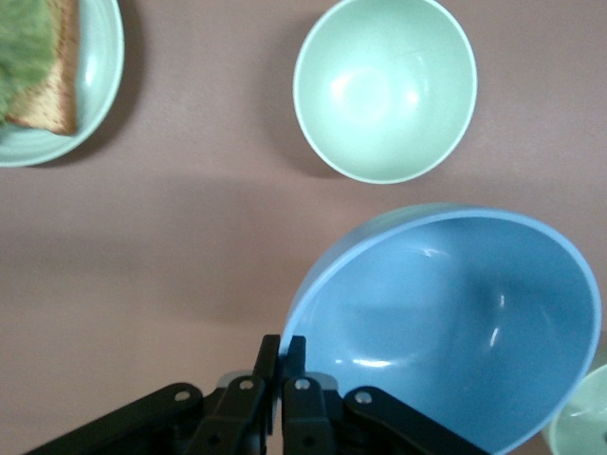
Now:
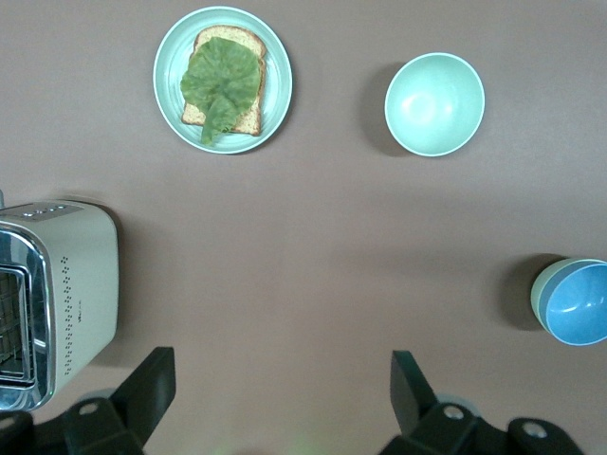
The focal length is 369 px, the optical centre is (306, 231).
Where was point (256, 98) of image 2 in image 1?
[56, 62]
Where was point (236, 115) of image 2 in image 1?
[7, 92]
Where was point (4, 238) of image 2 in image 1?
out of view
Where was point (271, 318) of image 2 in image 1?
hidden
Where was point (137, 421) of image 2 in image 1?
on the gripper
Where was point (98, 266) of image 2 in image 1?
out of view
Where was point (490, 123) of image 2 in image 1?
[479, 127]
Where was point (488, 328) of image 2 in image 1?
hidden
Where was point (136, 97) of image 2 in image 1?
out of view
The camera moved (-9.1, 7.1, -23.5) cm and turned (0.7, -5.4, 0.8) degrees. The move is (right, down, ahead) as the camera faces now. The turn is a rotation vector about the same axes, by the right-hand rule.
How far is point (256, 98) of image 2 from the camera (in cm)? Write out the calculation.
Match in image 1: (56, 62)
Lens distortion: small
Corrected for the turn = (56, 62) rotated by (-0.7, 5.4, -0.8) degrees = (103, 80)
Disparity in x = 103 − 256 = -153 px
Pixels from centre = 103 − 306 = -203 px
Depth = (focal length × move right − pixels from centre × move ahead) ÷ disparity = (369 × (-9.1) − (-203) × (-23.5)) ÷ (-153) = (-3357.9 − 4770.5) ÷ (-153) = -8128.4 ÷ (-153) = 53.1 cm
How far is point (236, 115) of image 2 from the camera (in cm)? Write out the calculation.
Match in image 1: (7, 92)
Lens distortion: small
Corrected for the turn = (7, 92) rotated by (-0.7, 5.4, -0.8) degrees = (60, 110)
Disparity in x = 60 − 236 = -176 px
Pixels from centre = 60 − 306 = -246 px
Depth = (focal length × move right − pixels from centre × move ahead) ÷ disparity = (369 × (-9.1) − (-246) × (-23.5)) ÷ (-176) = (-3357.9 − 5781) ÷ (-176) = -9138.9 ÷ (-176) = 51.9 cm
